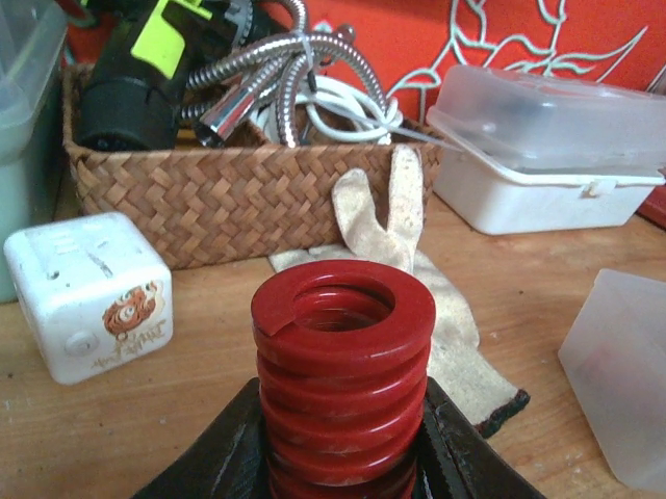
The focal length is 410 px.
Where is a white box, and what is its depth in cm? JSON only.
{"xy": [91, 281], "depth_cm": 17.3}
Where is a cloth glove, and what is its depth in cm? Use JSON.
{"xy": [477, 389], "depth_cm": 23.5}
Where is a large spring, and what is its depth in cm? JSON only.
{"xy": [336, 350], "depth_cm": 5.5}
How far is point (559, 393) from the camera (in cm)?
25.8
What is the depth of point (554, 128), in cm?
35.4
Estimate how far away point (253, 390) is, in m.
0.082
